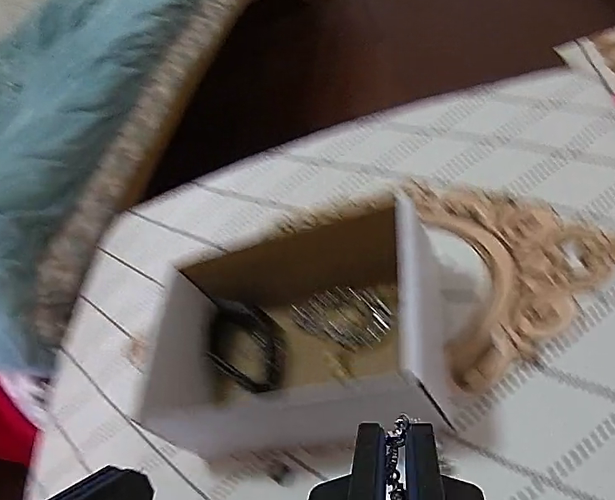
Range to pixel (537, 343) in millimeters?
267
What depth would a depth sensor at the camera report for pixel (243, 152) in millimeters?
1469
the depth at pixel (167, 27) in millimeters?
1005
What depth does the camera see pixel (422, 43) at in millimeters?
1446
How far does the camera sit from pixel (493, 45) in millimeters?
1286
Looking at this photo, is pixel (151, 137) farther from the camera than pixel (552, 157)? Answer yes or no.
yes
